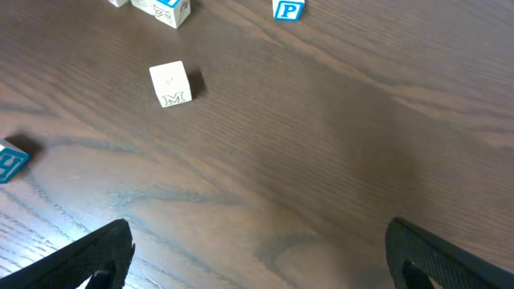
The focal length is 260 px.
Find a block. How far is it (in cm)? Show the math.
Position in the image: (169, 75)
Endpoints: (166, 64), (176, 104)
Span in the image = √((176 - 166)² + (104 - 64)²) = 41 px
Physical span ≈ 3.8 cm
Distance = focal length × physical span / span in the image = 260 × 3.8 / 41 = 24.1 cm
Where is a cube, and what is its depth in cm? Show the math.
Position in the image: (166, 14)
Endpoints: (155, 14), (188, 14)
Span in the image = 188 - 155 = 33 px
Physical span ≈ 3.5 cm
Distance = focal length × physical span / span in the image = 260 × 3.5 / 33 = 27.6 cm
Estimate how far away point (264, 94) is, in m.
0.28
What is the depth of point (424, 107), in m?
0.31
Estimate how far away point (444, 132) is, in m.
0.30
